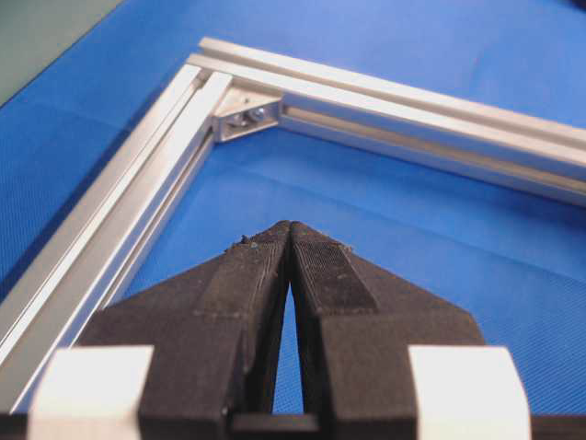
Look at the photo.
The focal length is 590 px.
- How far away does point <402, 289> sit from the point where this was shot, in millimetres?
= 90
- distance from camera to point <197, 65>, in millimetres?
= 313
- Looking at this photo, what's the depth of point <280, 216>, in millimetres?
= 287
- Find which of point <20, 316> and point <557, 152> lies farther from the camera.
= point <557, 152>
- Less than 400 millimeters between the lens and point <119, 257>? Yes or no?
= yes
